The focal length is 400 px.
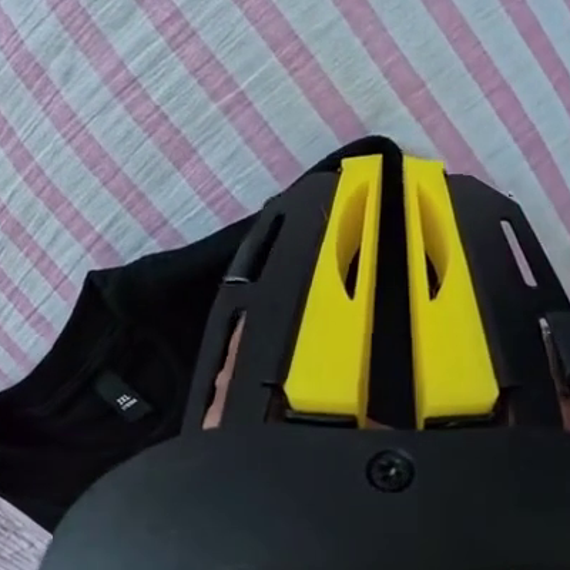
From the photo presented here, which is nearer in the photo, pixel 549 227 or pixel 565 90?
pixel 565 90

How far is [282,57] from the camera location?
0.186 meters

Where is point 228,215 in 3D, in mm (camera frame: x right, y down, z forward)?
(-33, -39, 231)

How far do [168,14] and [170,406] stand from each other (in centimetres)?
25.8

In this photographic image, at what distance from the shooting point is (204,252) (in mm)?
211

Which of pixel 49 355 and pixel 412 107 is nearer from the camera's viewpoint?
pixel 412 107

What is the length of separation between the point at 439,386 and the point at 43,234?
0.254m

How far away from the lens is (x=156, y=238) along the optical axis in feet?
0.787

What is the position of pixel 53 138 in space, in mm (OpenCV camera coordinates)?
(-140, -74, 209)

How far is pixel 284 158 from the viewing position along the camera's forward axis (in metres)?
0.214

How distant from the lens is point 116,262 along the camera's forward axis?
249 mm

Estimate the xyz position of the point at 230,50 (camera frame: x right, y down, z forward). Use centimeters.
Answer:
(-3.4, -11.8, 18.5)

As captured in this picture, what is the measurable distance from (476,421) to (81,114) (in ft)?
0.763

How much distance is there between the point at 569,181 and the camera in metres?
0.213

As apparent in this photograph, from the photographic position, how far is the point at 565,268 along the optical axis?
0.806 feet

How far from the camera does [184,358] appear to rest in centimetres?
25.7

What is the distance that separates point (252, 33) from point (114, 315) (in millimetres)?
190

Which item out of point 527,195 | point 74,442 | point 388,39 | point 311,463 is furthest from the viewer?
point 74,442

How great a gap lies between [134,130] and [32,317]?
16.0 centimetres

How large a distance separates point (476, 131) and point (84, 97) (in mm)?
228

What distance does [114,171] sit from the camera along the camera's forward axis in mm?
219

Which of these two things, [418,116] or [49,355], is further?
[49,355]

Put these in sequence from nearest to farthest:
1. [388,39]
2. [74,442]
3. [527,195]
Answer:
[388,39], [527,195], [74,442]
